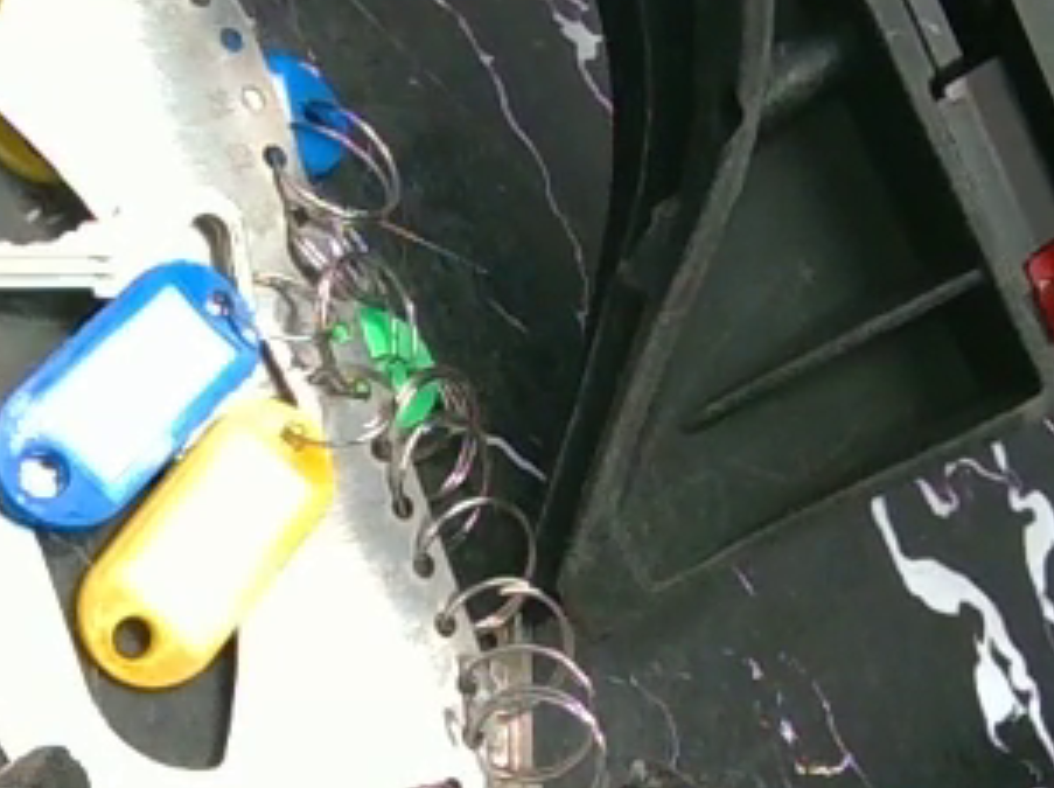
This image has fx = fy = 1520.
Operator: If this photo were printed on thin paper and viewed from the printed side, on which side would the blue-tagged key at (113, 411) be: right or left?
Robot: Left
Operator: Which of the image's two halves, right or left, should you print if you want the blue-tagged key at (113, 411) in the print?
Robot: Left
Operator: To centre the yellow-tagged key at (215, 534), which direction would be counterproductive to pan, left or right?
Robot: Right
